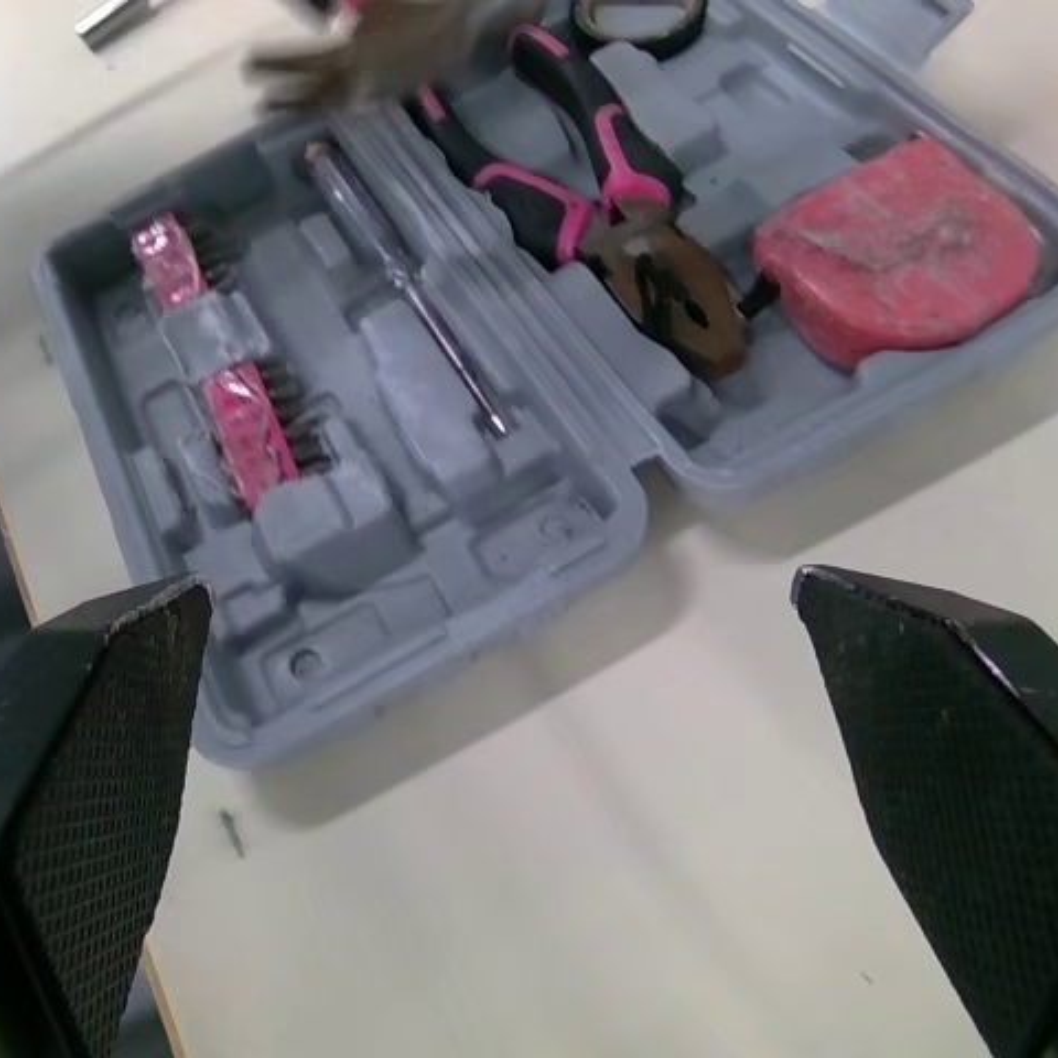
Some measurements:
I'm curious how wide the red tape measure at (902, 221) is. (in cm)

About 6 cm

Distance of the slim screwdriver at (408, 274) from the lens (cm)?

About 25 cm

How far is it from the pliers at (640, 188) over to the red tape measure at (902, 221) (cm)?

About 7 cm

Estimate the distance from the camera to the pliers at (640, 188). (in cm)

About 24 cm

